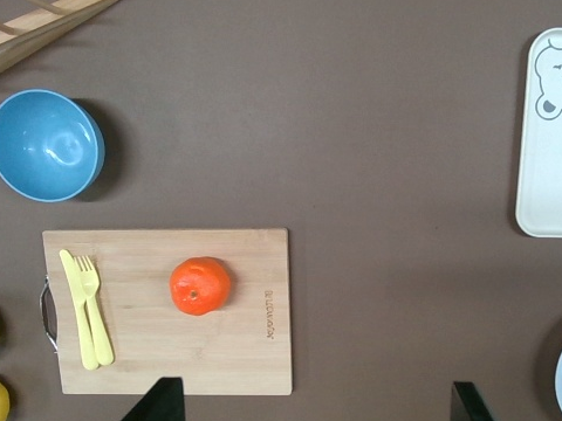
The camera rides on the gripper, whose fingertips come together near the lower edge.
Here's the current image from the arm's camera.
how far left-right is the orange at (200, 282) relative to the hand
[m]
=> Left: 0.171 m.
Determine if the end effector, advanced 0.7 m along its pointing direction, would still be short of the orange at (200, 282). Answer yes or no.
=> No.
